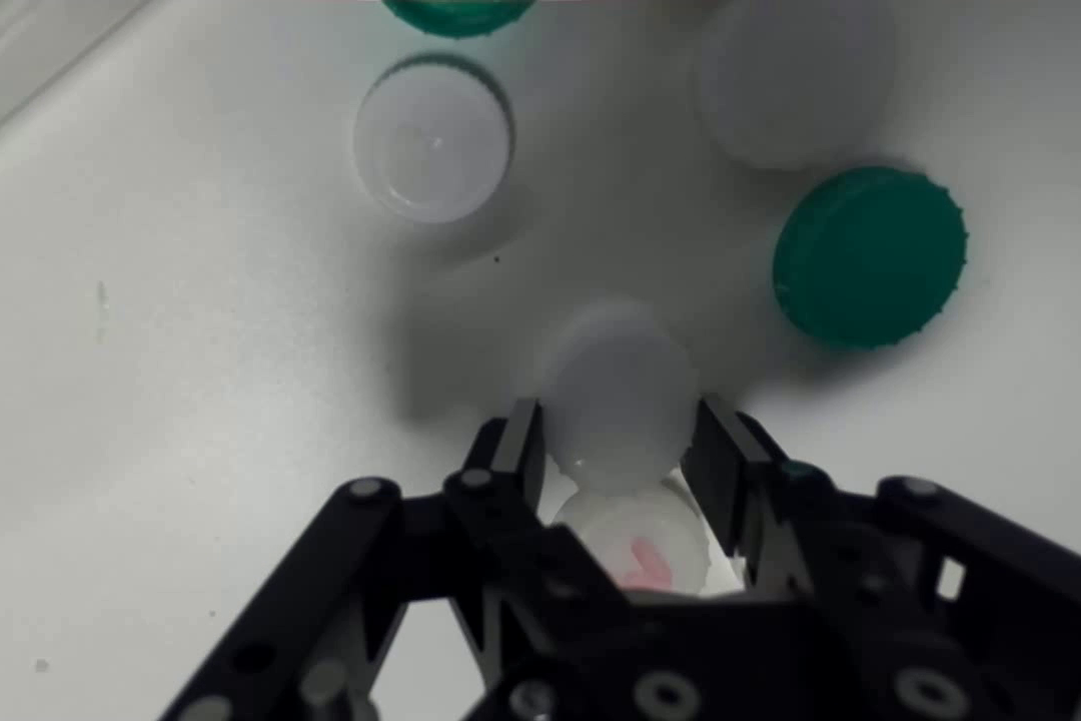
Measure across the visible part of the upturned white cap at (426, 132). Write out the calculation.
Physical size ~ 3.2 cm
Endpoints: (363, 98), (505, 176)
Size in pixels = sqrt((505 - 363)**2 + (176 - 98)**2) = 162 px
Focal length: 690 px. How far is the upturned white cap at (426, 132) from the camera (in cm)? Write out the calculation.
Distance = focal length * physical size / size in pixels = 690 * 3.2 / 162 = 13.6 cm
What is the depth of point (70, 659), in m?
0.174
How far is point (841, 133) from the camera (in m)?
0.146
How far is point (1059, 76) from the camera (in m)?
0.148
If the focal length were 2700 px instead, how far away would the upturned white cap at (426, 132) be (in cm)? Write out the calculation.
Distance = focal length * physical size / size in pixels = 2700 * 3.2 / 162 = 53.3 cm
